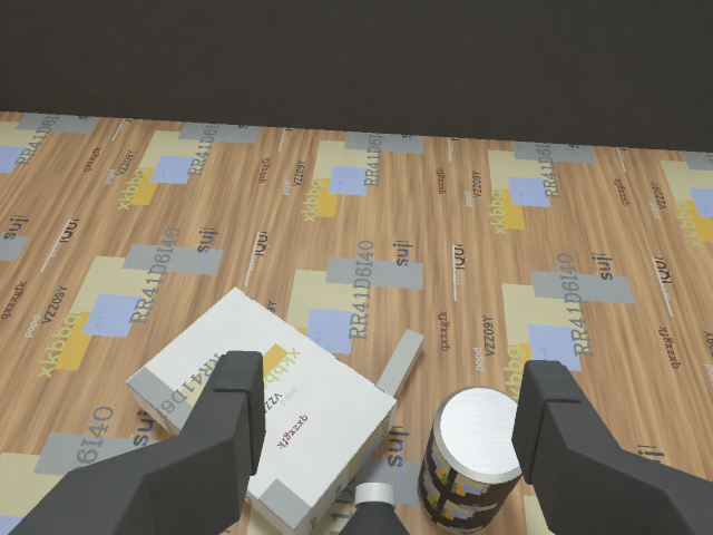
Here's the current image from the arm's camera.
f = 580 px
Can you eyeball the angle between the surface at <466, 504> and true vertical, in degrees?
0
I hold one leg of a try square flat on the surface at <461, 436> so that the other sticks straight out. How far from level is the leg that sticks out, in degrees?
90
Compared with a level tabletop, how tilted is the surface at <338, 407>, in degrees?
0
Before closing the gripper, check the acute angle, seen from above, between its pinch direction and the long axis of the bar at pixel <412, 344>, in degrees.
64
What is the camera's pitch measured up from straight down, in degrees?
39
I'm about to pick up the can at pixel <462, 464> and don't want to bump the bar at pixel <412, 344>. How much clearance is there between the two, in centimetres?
5.4
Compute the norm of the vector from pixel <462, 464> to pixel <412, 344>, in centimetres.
17.6
